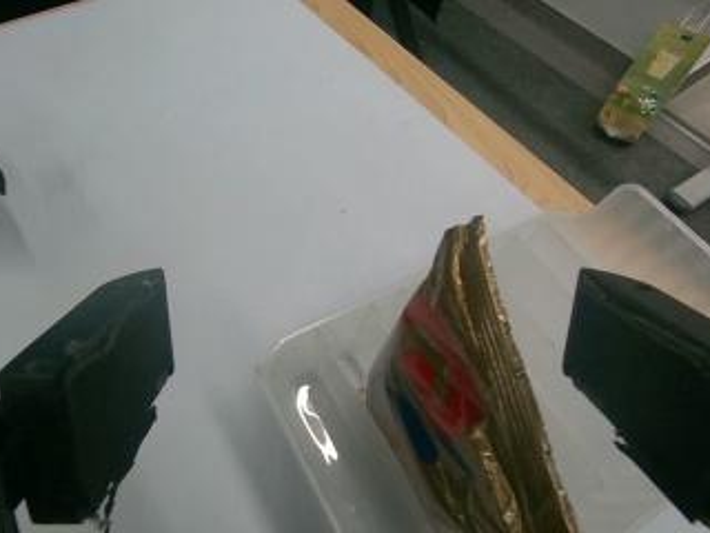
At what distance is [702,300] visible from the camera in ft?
0.878

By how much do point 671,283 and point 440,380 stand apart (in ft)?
0.684

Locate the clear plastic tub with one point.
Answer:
(637,236)

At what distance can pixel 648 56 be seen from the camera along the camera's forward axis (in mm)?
1255

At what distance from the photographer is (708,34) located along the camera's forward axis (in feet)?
3.966

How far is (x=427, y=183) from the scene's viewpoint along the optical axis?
1.253 ft

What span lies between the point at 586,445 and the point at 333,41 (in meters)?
0.398

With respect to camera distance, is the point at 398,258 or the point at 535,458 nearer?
the point at 535,458

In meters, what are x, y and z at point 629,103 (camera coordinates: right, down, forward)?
(0.717, -0.429, 1.301)

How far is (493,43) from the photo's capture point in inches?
60.69

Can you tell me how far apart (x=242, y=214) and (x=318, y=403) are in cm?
14.9

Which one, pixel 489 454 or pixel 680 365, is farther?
pixel 489 454

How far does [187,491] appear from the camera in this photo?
25.5 centimetres

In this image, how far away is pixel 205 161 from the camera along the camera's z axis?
0.373 m

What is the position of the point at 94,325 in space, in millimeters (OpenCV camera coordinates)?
(-39, 9, 69)

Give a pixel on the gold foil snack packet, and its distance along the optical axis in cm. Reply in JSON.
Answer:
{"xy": [480, 400], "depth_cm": 12.0}

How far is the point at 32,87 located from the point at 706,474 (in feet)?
1.619

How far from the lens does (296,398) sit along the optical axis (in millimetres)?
287
